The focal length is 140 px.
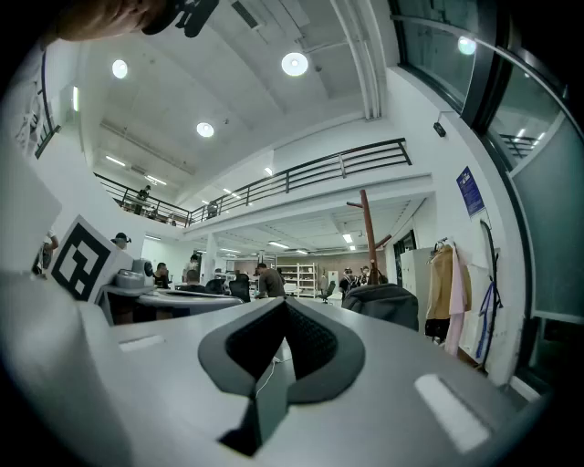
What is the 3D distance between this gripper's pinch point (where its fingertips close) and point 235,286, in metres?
2.62

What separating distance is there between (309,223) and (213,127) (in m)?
4.35

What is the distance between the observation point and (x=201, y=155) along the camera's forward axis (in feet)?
14.67

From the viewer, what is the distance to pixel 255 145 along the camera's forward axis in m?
3.87

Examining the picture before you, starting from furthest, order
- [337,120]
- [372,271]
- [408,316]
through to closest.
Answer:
1. [337,120]
2. [372,271]
3. [408,316]

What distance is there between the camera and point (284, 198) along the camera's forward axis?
268.6cm

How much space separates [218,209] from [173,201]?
549.5 cm

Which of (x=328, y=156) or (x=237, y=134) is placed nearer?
(x=328, y=156)

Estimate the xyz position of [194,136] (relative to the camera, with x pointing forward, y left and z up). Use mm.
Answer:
(3643, 3351, 3322)

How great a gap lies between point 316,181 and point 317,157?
731 millimetres

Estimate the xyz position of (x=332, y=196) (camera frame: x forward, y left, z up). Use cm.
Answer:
(227.9, -71.4, 60.5)

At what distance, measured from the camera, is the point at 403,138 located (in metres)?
1.93

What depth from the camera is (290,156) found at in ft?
11.15

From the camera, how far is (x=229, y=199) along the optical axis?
4.09 m

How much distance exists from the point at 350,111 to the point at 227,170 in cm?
435.5

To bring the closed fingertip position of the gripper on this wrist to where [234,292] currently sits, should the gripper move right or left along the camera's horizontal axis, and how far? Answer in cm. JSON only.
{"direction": "left", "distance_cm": 101.6}

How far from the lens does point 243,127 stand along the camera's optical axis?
3640 millimetres

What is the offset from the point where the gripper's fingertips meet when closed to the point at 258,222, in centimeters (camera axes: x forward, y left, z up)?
(289.2, 71.2, 26.4)

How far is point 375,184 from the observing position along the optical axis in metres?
1.95

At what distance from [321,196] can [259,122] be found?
3.33 meters

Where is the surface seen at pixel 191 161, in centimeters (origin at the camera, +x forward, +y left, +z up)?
(471.3, 422.9, 295.6)

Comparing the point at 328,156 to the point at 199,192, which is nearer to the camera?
the point at 328,156

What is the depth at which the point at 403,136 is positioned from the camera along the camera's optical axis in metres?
1.91

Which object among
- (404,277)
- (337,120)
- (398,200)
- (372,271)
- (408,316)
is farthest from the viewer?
(337,120)

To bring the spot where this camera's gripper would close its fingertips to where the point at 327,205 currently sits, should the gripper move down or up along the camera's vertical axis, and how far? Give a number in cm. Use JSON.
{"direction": "up", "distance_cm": 49.8}

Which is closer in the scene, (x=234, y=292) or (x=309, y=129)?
(x=234, y=292)

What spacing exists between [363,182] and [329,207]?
683 mm
